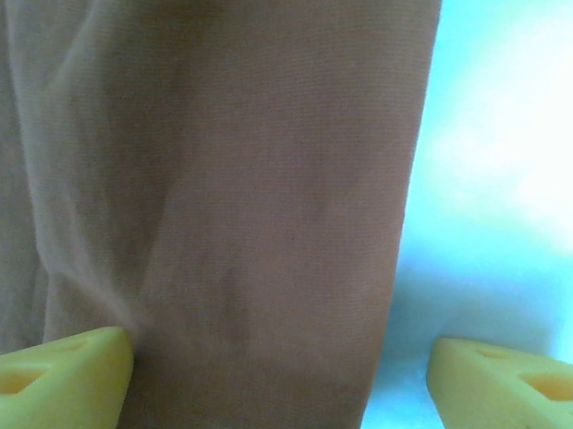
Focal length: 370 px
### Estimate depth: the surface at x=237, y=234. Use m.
0.087 m

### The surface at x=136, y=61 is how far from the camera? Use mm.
85 mm

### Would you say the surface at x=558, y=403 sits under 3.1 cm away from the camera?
no

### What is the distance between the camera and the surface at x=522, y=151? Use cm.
7.6 cm

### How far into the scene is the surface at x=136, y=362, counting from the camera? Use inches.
4.0 in

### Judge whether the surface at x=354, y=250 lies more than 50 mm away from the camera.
yes

